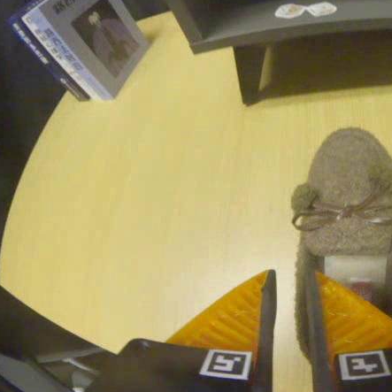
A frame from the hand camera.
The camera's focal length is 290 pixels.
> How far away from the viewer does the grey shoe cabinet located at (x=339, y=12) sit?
187 mm
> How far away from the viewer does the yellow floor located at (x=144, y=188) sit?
364 mm
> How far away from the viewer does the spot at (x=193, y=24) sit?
228 mm
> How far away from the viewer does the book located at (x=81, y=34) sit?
392 mm
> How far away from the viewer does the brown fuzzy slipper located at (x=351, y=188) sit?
182 mm
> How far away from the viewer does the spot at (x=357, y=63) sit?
296 mm
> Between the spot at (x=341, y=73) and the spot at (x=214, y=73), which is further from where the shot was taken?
the spot at (x=214, y=73)
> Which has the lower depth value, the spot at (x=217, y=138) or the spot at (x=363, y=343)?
the spot at (x=363, y=343)
